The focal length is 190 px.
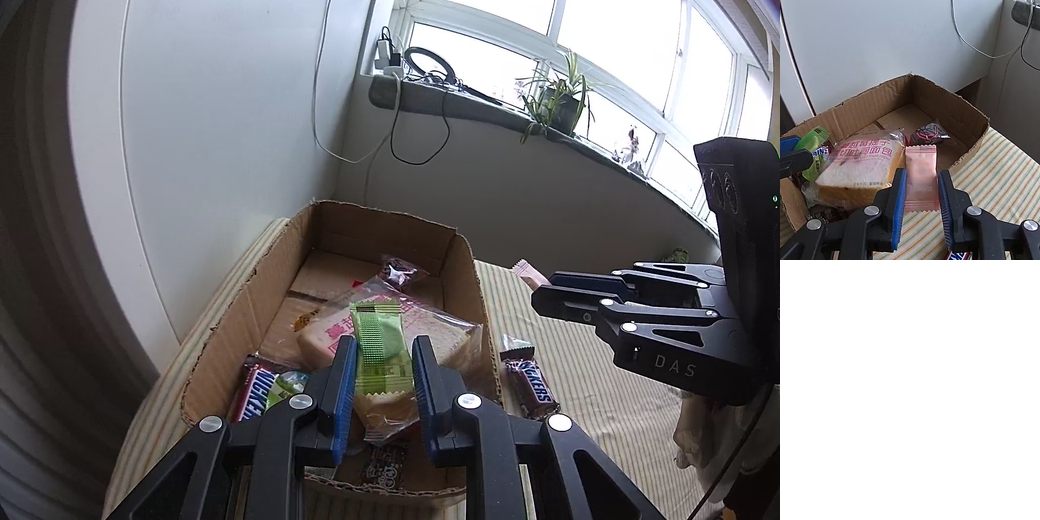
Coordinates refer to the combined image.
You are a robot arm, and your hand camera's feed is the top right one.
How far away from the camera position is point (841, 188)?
0.523 ft

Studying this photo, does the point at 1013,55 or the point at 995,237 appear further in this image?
the point at 1013,55

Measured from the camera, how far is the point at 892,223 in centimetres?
7.4

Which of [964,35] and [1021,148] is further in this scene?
[1021,148]

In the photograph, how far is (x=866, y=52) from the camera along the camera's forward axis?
310 millimetres

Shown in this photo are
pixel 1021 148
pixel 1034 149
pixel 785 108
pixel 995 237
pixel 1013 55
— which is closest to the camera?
pixel 995 237

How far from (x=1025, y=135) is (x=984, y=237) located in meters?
0.699

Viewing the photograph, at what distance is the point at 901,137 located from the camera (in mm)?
228

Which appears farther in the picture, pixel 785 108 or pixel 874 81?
pixel 874 81

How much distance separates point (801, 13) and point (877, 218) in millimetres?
270

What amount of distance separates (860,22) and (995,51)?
1.655 feet

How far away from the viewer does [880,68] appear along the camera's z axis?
351 millimetres

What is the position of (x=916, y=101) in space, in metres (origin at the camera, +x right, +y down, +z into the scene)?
(0.012, -0.050, 0.332)

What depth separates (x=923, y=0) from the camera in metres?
0.308

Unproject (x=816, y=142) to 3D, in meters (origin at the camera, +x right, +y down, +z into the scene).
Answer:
(-0.081, 0.011, 0.148)

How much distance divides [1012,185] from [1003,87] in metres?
0.496

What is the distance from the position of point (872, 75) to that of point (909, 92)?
84mm

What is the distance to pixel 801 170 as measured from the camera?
0.432 feet

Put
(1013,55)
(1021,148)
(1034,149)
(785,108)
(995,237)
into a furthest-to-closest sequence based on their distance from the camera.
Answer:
(1021,148)
(1034,149)
(1013,55)
(785,108)
(995,237)

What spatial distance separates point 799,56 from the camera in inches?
9.14

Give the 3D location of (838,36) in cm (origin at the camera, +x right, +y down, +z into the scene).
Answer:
(-11.4, -14.7, 25.6)

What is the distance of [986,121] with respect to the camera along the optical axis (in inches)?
8.92

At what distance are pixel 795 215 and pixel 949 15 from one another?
18.30 inches
